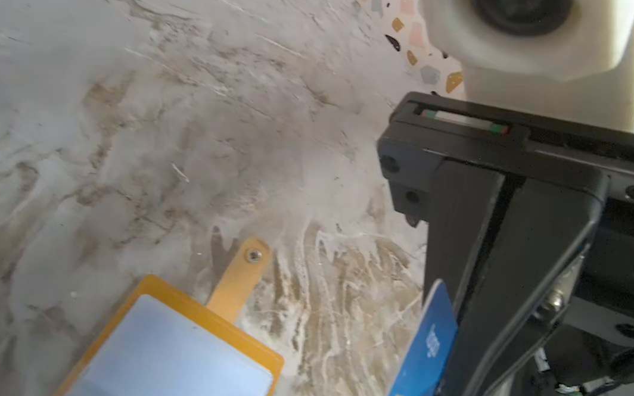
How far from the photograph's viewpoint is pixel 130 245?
0.273 meters

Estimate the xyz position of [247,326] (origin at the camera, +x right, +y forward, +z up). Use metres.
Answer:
(-0.046, 0.284, -0.084)

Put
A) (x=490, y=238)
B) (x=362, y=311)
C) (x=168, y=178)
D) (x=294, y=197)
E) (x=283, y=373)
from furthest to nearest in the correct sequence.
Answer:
(x=294, y=197), (x=362, y=311), (x=168, y=178), (x=283, y=373), (x=490, y=238)

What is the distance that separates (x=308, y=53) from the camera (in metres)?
0.519

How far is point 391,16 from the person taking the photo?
0.751m

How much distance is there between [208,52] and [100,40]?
0.094 m

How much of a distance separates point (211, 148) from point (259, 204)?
0.195ft

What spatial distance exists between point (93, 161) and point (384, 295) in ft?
0.821

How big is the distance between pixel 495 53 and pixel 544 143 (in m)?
0.058

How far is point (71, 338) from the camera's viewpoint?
0.755 ft

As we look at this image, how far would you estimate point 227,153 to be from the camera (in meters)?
0.359

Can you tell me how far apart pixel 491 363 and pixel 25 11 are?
1.250ft

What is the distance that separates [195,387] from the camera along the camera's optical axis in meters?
0.239

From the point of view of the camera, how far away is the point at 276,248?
33.2cm

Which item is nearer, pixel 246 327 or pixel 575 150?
pixel 575 150

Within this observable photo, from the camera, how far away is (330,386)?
0.291 meters

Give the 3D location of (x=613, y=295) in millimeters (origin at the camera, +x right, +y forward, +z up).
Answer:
(102, 126, -31)

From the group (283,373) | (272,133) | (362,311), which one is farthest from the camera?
(272,133)

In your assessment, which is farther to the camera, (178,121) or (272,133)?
(272,133)

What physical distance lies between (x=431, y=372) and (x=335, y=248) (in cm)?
27.5

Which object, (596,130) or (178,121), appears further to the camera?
(178,121)

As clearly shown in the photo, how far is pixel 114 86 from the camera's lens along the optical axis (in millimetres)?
333

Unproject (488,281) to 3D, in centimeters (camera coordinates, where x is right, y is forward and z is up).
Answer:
(4.6, 10.3, -2.1)
